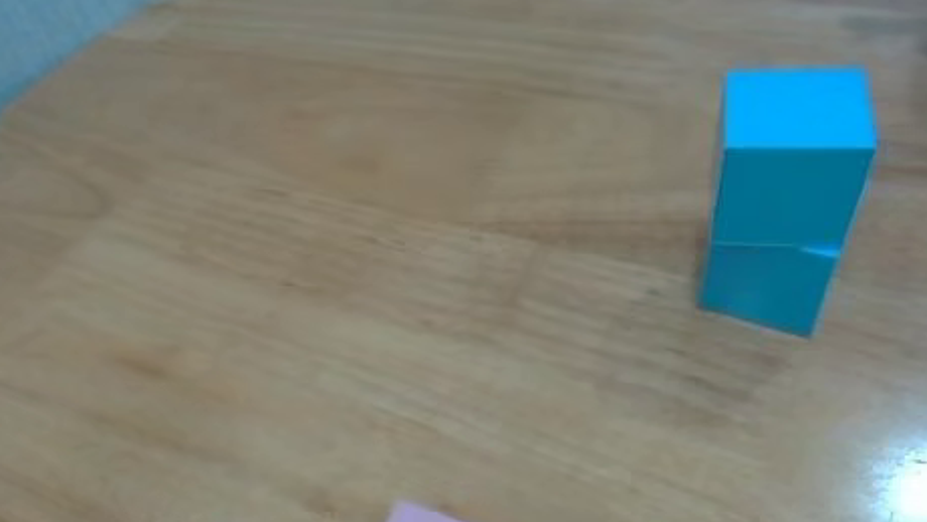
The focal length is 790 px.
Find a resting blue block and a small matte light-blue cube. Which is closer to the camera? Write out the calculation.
Resting blue block: pixel (764, 285), depth ≈ 20.5 cm
Small matte light-blue cube: pixel (797, 123), depth ≈ 17.5 cm
Compare the depths: 17.5 < 20.5
Closer to the camera: small matte light-blue cube
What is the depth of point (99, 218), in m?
0.309
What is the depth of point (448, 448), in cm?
21.2
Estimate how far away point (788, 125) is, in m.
0.176
